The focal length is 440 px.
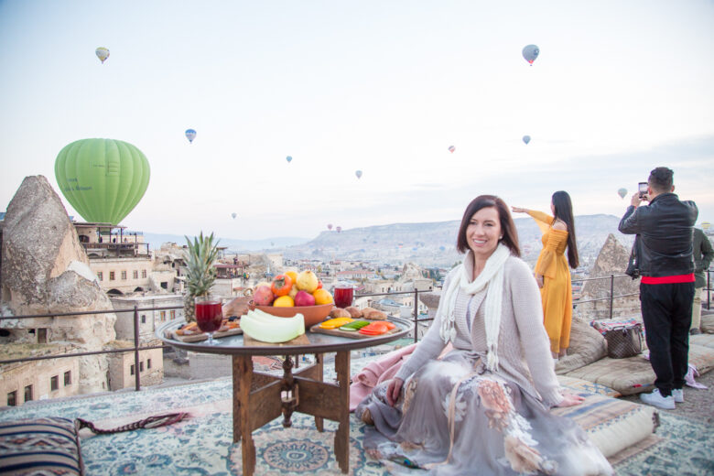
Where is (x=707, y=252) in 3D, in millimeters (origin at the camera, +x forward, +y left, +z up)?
(5254, -4218, -171)

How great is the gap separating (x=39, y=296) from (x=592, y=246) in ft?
94.1

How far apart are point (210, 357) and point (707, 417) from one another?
2515 centimetres

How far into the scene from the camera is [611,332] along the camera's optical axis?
15.1ft

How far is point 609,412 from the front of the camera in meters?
2.79

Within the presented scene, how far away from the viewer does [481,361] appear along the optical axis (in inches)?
98.6

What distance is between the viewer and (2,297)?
24.1 metres

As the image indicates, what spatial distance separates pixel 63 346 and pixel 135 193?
440 inches

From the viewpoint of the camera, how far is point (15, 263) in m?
24.0

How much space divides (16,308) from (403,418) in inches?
1124

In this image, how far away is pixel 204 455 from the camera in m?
2.77

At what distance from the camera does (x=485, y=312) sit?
98.0 inches

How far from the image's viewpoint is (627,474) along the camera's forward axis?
8.16 feet

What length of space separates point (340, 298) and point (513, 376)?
1.13 meters

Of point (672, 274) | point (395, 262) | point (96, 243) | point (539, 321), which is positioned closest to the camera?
point (539, 321)

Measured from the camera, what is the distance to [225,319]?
2.63m

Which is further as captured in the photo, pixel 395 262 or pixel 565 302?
pixel 395 262

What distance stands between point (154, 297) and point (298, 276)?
3597 centimetres

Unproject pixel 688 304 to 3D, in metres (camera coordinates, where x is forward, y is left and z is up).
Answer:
(3.59, -2.73, -0.55)

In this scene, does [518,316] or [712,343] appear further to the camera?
[712,343]

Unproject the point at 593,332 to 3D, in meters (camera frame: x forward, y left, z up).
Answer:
(4.66, -2.53, -1.01)

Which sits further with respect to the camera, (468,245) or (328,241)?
(328,241)

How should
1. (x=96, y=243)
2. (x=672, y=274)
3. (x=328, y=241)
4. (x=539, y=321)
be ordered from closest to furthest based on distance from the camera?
1. (x=539, y=321)
2. (x=672, y=274)
3. (x=96, y=243)
4. (x=328, y=241)
